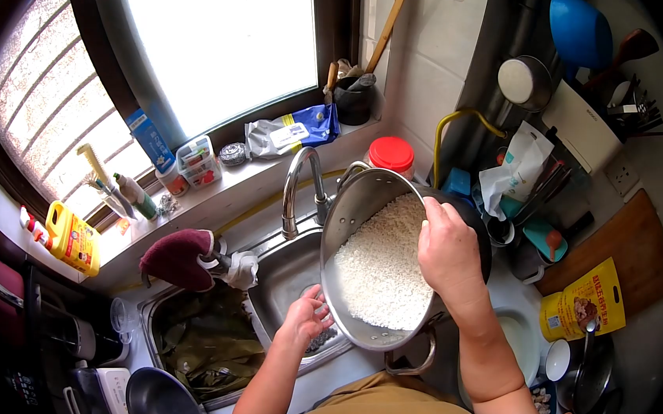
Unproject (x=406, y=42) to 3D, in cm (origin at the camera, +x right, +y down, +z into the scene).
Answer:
(18.2, -40.6, 47.3)

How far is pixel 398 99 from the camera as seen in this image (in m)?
0.625

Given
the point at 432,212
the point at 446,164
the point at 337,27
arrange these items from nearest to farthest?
the point at 432,212, the point at 337,27, the point at 446,164

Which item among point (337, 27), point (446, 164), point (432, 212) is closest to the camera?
point (432, 212)

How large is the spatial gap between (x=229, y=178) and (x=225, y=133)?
123 mm

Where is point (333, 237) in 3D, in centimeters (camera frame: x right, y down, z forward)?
(0.4, 7.0, 54.8)

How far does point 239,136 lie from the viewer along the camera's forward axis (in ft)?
1.951

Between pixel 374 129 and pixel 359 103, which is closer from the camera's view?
pixel 359 103

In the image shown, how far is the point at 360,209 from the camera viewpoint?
546 millimetres

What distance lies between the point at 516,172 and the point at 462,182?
180 millimetres

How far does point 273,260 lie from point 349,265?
0.902ft

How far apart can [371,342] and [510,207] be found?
0.470 m

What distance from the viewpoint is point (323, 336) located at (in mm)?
637

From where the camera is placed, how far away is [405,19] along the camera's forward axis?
0.417 m

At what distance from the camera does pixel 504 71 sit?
0.310 m

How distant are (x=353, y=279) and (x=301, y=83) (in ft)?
1.772

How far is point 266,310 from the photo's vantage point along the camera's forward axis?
2.172 feet

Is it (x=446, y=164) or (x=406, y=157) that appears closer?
(x=406, y=157)

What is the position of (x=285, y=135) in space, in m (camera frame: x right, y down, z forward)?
(-0.123, -0.189, 0.614)

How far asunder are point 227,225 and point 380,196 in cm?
41.4

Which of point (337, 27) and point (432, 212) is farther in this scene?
point (337, 27)

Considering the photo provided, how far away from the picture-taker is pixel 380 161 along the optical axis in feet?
1.897

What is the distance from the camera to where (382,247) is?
0.533 m
